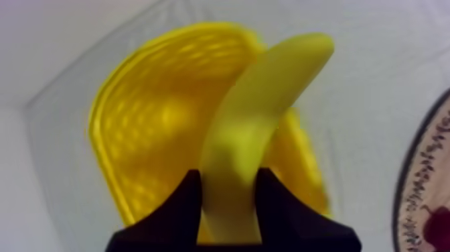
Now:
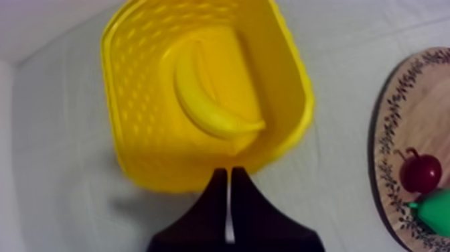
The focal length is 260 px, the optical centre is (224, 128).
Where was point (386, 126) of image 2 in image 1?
[415, 182]
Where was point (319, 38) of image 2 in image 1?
[348, 73]
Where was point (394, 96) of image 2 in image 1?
[428, 147]
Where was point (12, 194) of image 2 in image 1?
[46, 233]
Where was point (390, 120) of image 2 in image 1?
[420, 176]
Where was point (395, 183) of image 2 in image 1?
[417, 237]
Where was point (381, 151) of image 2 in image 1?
[407, 209]
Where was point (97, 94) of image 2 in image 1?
hidden
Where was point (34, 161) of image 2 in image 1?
[59, 207]
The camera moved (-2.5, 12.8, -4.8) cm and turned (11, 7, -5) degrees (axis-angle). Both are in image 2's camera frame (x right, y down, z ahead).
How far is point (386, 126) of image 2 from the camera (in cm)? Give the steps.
Same point in image 1: (415, 182)
Lens distortion: too large to triangulate
Estimated depth ≈ 28.6 cm
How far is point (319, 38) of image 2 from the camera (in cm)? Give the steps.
Same point in image 1: (348, 73)
Lens distortion: too large to triangulate
Estimated depth ≈ 33.1 cm
